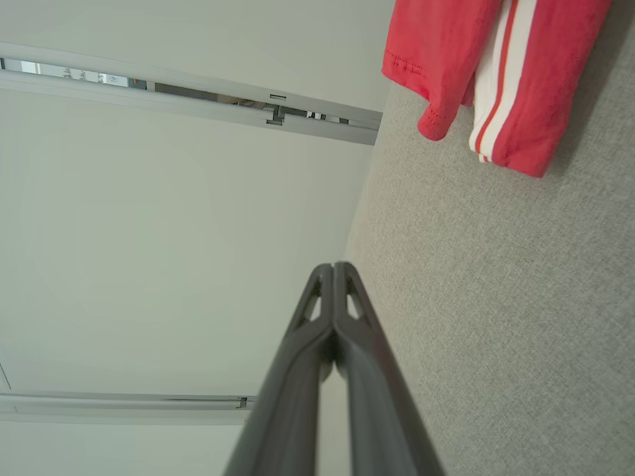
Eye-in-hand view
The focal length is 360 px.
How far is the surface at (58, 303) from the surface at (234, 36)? about 81.0 cm
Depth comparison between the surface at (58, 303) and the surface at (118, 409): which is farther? the surface at (118, 409)
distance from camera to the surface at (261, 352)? about 119.6 cm
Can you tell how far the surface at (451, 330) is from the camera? about 24.7 cm
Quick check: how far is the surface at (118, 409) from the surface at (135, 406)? about 5.4 cm
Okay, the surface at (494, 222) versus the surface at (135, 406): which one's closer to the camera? the surface at (494, 222)
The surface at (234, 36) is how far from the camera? about 71.6 cm
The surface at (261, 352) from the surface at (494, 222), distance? about 109.3 cm
